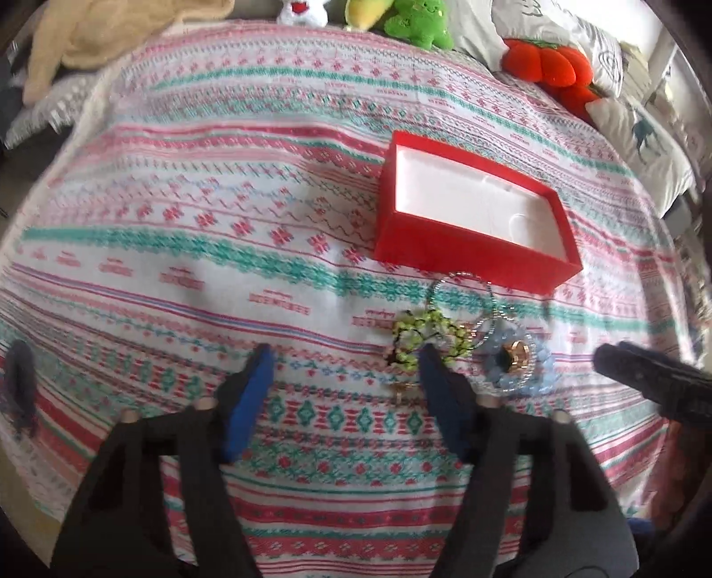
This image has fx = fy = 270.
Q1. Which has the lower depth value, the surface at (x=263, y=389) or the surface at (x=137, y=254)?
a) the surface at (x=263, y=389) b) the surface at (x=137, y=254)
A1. a)

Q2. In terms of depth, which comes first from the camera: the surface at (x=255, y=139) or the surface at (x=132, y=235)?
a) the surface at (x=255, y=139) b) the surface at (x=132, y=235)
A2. b)

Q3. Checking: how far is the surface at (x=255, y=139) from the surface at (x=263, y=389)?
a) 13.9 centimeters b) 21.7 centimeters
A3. b)

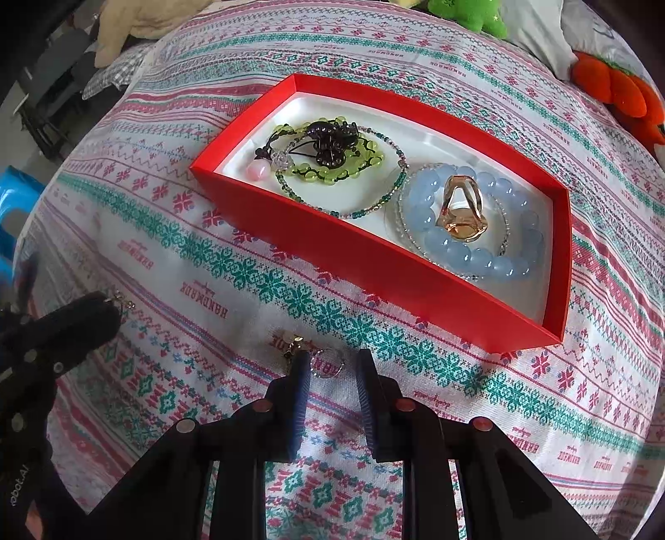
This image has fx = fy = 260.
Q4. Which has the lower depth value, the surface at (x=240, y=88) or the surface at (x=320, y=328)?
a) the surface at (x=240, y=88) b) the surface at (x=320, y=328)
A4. b)

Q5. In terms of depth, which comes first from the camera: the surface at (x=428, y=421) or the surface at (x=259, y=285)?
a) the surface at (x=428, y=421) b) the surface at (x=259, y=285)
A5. a)

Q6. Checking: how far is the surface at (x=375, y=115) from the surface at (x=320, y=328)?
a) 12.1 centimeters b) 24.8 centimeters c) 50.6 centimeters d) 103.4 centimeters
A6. a)

